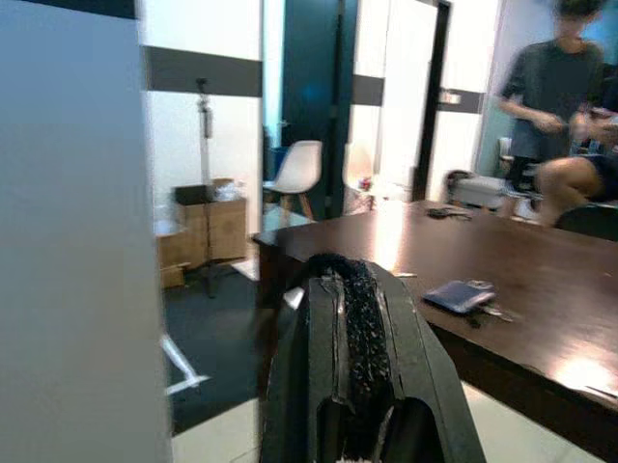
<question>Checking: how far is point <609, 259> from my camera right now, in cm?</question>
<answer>81.8cm.</answer>
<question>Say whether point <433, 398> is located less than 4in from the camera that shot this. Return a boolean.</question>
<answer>True</answer>
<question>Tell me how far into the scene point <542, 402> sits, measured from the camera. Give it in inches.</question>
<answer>16.7in.</answer>
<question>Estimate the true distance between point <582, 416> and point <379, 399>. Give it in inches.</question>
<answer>17.8in.</answer>
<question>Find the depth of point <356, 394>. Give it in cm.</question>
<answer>6.9cm.</answer>
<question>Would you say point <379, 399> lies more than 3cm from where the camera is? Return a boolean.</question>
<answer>True</answer>
